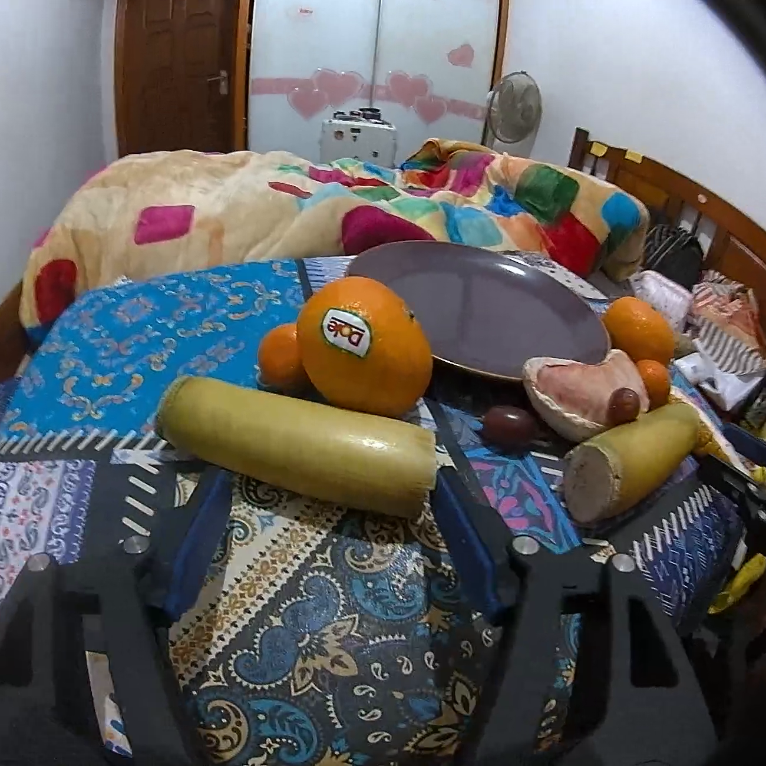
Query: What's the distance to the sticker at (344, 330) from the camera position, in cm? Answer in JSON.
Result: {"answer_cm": 12.6}
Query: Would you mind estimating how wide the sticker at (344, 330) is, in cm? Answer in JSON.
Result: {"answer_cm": 1.3}
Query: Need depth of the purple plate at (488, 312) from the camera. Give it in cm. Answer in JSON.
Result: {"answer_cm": 24.0}
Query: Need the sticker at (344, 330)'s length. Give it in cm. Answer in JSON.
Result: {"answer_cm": 1.9}
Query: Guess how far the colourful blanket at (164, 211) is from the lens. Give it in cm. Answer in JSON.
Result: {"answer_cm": 47.1}
